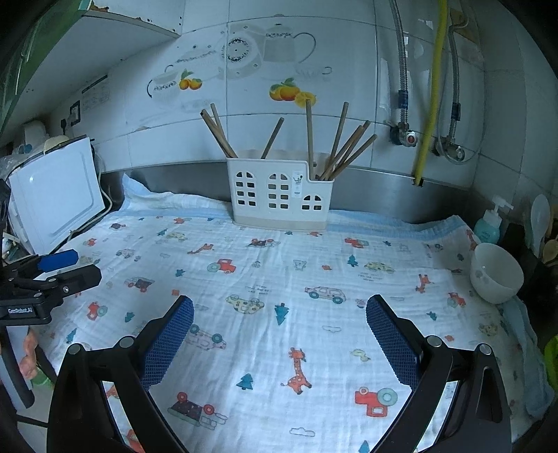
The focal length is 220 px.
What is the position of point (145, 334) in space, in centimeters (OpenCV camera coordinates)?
(-5.4, 4.0, 6.9)

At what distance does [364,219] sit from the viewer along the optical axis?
45.6 cm

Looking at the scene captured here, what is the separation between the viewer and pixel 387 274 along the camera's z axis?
30.7 cm

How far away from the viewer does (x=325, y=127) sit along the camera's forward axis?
41.0 cm

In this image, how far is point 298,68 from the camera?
1.135ft

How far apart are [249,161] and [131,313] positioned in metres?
0.304

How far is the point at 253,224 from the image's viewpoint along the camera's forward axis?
0.427 m

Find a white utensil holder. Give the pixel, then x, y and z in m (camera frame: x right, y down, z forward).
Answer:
(279, 195), at (0.003, -0.074, 0.381)

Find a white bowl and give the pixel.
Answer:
(495, 272)

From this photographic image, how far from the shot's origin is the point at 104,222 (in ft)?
1.444

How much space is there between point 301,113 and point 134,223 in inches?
18.53

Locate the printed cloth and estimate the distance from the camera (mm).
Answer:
(279,279), 303 mm

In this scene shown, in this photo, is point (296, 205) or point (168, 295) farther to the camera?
point (296, 205)

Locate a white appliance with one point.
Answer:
(56, 199)

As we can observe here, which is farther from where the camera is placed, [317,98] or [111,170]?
[111,170]

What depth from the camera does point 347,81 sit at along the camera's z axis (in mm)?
345

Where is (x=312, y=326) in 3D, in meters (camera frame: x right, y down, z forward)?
(0.040, 0.105, 0.235)

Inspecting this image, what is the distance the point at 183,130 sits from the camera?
44.9 cm

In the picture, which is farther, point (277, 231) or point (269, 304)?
point (277, 231)

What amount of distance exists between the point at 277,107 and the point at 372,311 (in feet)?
1.445

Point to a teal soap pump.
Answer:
[488,227]

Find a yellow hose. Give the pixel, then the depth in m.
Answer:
(435, 90), 0.273 m

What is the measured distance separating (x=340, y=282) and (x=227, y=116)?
0.415 meters
